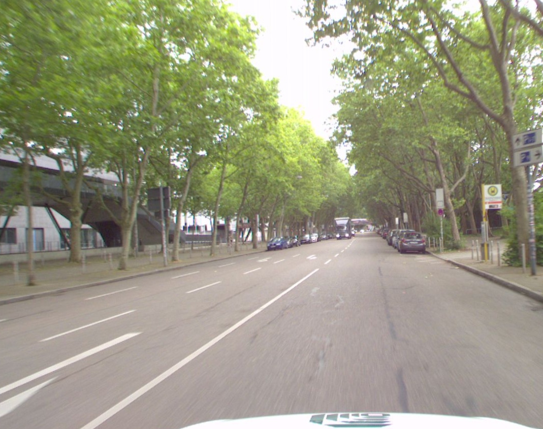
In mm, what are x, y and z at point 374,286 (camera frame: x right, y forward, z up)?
(2926, 13233, -1961)

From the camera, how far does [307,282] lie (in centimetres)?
1556

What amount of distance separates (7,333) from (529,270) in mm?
13893

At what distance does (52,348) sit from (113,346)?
3.60ft

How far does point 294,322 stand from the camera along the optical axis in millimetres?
8510

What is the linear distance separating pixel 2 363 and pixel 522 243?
15.0 metres

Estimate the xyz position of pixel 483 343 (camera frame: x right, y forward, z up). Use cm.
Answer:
(298, 644, -177)

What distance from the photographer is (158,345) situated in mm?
7478

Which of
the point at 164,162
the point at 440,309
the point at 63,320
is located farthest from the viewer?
the point at 164,162

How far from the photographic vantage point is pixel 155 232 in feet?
209

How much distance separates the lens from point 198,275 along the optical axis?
21226mm

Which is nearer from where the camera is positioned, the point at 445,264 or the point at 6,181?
the point at 445,264

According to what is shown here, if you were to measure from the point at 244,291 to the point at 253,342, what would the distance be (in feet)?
21.8

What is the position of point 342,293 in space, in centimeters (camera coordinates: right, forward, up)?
(184, 1197, -193)

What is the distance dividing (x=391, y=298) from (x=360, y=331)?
3.74 metres

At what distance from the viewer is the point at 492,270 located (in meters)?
15.5

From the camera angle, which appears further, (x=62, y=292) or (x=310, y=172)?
(x=310, y=172)

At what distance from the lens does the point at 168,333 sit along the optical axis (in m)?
8.39

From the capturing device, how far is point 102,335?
348 inches

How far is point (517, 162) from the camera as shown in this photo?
14.2 meters

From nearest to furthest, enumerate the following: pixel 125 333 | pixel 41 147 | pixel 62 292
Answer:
pixel 125 333, pixel 62 292, pixel 41 147

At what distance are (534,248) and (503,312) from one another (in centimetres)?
834

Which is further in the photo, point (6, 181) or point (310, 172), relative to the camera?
point (310, 172)
